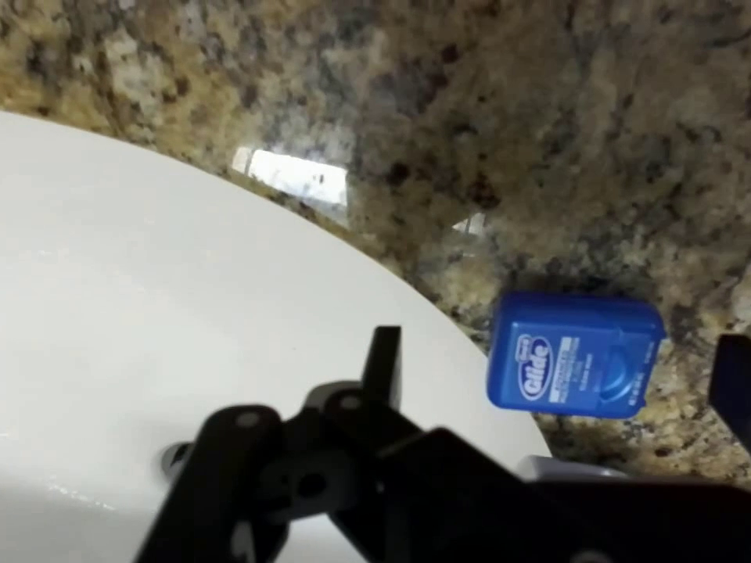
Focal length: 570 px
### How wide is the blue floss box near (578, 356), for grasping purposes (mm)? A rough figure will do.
~50 mm

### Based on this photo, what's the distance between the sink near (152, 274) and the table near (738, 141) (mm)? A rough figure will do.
~186 mm

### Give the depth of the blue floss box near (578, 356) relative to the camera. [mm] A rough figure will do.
~177 mm

